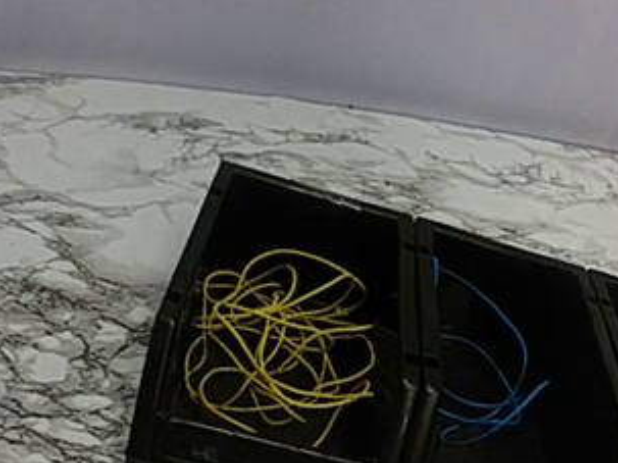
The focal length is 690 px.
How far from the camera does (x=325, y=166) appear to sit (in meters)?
0.59

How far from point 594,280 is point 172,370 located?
0.27 m

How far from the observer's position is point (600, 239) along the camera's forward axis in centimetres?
62.8

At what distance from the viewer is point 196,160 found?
1.791 feet

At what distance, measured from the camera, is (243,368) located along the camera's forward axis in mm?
370

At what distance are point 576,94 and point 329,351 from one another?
1.868ft

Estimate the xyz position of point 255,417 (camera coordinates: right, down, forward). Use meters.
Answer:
(-0.029, 0.098, 0.357)

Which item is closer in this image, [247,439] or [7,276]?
[247,439]

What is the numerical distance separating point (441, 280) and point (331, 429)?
12.2cm

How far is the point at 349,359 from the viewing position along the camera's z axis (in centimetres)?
38.0

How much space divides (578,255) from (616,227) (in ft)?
0.34

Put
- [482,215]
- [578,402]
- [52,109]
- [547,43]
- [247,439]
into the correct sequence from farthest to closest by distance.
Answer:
1. [547,43]
2. [482,215]
3. [52,109]
4. [578,402]
5. [247,439]

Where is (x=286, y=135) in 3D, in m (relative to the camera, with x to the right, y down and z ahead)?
(-0.020, -0.085, 0.613)

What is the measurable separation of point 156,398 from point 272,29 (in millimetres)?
454

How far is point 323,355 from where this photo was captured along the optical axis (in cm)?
39.1

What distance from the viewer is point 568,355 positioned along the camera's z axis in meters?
0.39

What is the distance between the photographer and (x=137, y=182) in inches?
19.64

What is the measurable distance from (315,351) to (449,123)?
1.527 ft

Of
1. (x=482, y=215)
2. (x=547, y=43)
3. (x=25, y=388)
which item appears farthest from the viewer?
(x=547, y=43)

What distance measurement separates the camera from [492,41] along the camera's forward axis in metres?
0.72

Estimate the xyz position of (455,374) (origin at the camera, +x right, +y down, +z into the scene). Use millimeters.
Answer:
(92, 91, 423)

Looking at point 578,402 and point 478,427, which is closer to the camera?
point 578,402

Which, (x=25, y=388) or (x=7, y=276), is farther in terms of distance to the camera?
(x=7, y=276)
